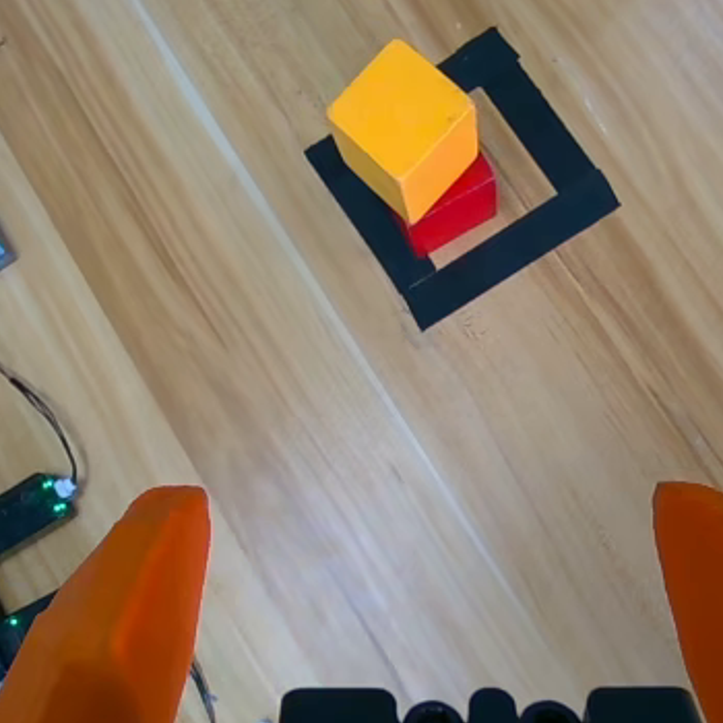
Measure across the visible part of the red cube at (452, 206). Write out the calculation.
Actual size ≈ 4.2 cm
Edges: (408, 238), (495, 178)
Size in the image = √((495 - 408)² + (238 - 178)²) = 106 px
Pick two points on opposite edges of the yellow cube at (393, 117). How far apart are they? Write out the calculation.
Actual size ≈ 5.2 cm
Edges: (355, 81), (457, 178)
Size in the image = √((457 - 355)² + (178 - 81)²) = 141 px
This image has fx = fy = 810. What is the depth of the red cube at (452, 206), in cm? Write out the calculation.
Distance from the camera = focal length × actual size / size in the image = 810 × 4.2 / 106 = 32.1 cm
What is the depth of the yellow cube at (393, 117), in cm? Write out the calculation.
Distance from the camera = focal length × actual size / size in the image = 810 × 5.2 / 141 = 29.9 cm
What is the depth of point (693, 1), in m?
0.355
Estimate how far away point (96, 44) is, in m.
0.389
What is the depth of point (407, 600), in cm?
35.1
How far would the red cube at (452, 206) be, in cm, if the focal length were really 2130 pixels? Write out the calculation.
Distance from the camera = focal length × actual size / size in the image = 2130 × 4.2 / 106 = 84.4 cm
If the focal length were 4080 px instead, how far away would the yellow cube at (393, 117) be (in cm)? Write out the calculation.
Distance from the camera = focal length × actual size / size in the image = 4080 × 5.2 / 141 = 150.5 cm
